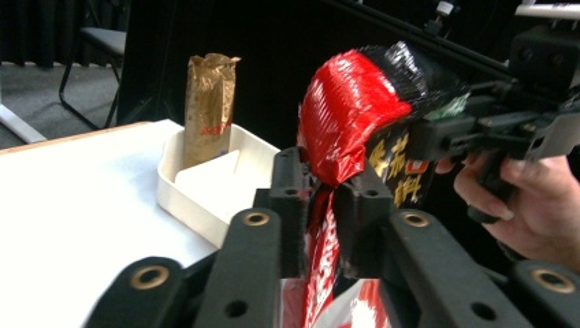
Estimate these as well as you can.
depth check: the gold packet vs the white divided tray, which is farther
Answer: The white divided tray.
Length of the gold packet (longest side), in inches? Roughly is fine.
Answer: 5 inches.
